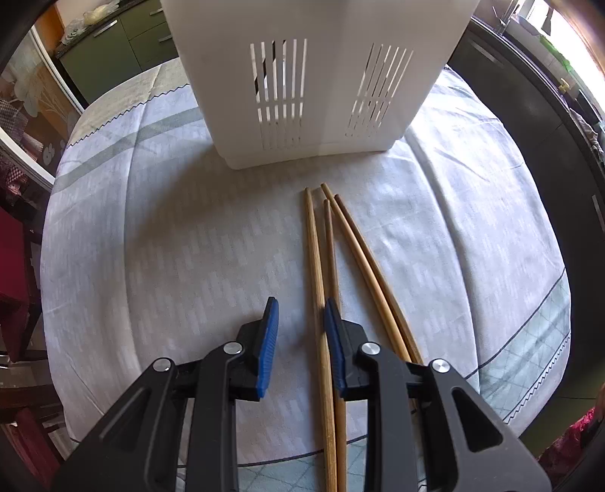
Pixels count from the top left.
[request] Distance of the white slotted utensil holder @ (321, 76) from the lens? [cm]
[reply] 8.7
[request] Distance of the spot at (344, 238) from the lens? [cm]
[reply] 14.3
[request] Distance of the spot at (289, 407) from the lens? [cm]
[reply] 11.4
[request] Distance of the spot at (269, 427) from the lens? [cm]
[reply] 11.0
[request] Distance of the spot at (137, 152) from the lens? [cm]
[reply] 15.7
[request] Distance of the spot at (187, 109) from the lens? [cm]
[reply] 17.1
